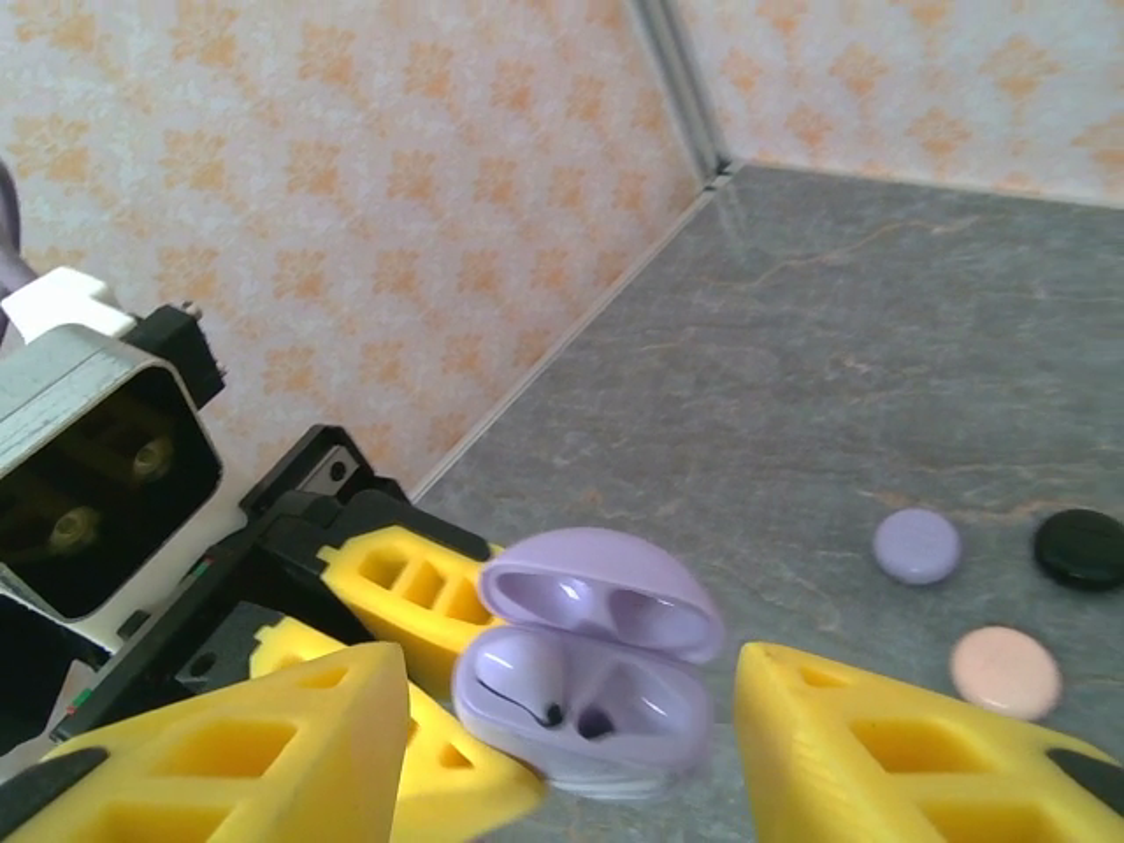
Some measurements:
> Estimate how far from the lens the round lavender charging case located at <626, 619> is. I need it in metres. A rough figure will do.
About 0.13 m
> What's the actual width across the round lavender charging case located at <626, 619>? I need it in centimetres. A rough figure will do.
About 4 cm
